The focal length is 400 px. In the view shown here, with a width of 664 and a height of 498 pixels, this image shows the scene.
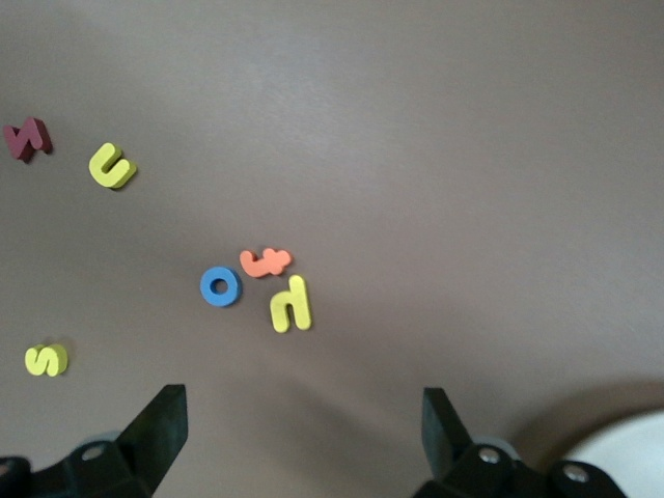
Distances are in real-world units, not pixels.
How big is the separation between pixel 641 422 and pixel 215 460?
0.844ft

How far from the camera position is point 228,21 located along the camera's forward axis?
0.25 m

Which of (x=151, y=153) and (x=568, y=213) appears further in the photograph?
(x=151, y=153)

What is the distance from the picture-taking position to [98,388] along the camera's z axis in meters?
0.27

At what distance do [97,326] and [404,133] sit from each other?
239mm

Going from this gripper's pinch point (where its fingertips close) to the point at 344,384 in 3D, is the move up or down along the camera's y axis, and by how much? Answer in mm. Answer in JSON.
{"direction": "down", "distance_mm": 26}

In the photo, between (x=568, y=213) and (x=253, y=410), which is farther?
(x=253, y=410)

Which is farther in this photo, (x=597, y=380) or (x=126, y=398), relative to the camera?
(x=126, y=398)

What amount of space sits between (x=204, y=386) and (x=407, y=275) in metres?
0.15

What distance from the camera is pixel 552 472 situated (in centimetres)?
9.7

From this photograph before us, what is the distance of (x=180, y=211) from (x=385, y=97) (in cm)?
14.9

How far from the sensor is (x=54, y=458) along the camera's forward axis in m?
0.28

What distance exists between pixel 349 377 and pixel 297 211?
11.1 centimetres

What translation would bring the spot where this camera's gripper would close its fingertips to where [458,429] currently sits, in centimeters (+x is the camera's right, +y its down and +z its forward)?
(4.7, -0.7, -4.5)

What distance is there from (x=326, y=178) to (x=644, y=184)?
188mm

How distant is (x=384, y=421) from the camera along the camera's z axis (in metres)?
0.26

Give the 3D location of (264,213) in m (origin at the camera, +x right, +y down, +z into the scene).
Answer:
(-0.045, -0.024, 0.255)

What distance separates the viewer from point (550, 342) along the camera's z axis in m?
0.24

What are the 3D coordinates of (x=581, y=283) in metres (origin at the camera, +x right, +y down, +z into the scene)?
(0.148, 0.020, 0.239)

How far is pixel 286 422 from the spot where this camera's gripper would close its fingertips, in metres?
0.11

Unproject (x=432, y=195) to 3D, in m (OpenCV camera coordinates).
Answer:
(0.059, -0.034, 0.245)

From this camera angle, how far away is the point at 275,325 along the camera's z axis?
0.25m

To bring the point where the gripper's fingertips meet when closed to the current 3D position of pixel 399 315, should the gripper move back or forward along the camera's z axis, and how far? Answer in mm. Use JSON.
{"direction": "forward", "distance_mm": 87}

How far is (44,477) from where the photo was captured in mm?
104

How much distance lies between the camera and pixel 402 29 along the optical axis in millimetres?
241
